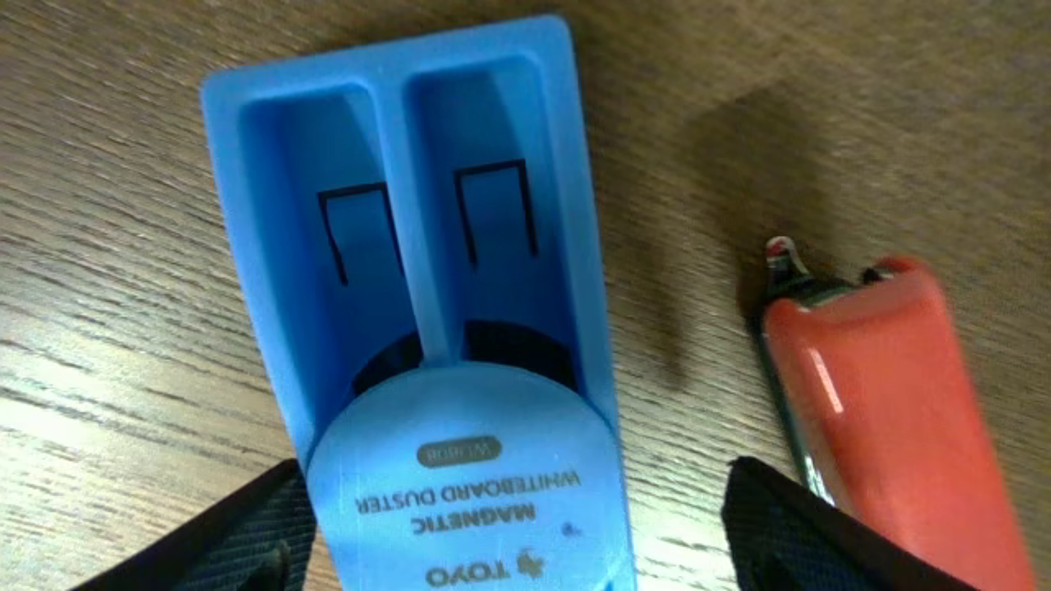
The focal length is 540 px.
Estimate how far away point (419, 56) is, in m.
0.072
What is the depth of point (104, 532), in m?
0.117
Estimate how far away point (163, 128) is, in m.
0.091
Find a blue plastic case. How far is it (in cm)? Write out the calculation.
Position in the image: (399, 148)
Opposite edges: (262, 351), (603, 300)
Span in the image = sqrt((603 - 262)^2 + (351 - 300)^2) = 345 px
Actual span: about 5.0 cm
Depth = focal length * actual span / span in the image = 540 * 5.0 / 345 = 7.8 cm
